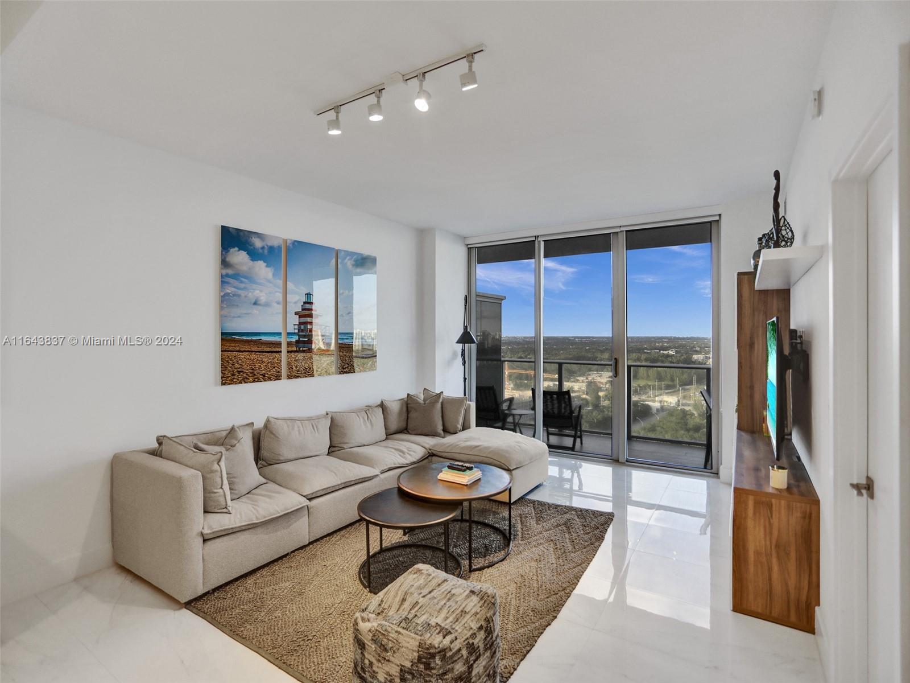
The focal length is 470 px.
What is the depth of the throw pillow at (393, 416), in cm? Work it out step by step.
Opposite edges: (393, 399), (393, 434)
Real size ≈ 36.0 cm
Size in pixels = 434 − 399 = 35 px
Distance = focal length × real size / size in pixels = 470 × 36.0 / 35 = 483.4 cm
